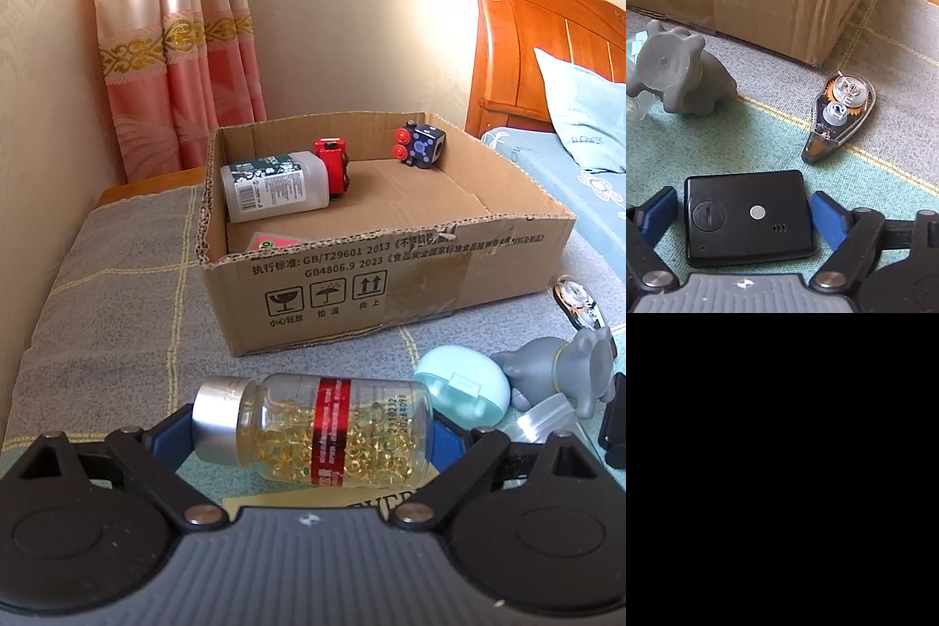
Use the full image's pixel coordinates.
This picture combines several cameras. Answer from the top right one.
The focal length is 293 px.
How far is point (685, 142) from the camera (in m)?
0.181
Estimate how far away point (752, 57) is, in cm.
23.0
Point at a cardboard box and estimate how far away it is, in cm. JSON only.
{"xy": [755, 7], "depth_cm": 20.3}
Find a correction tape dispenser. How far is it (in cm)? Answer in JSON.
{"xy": [841, 112], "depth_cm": 18.5}
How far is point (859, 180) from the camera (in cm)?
16.8
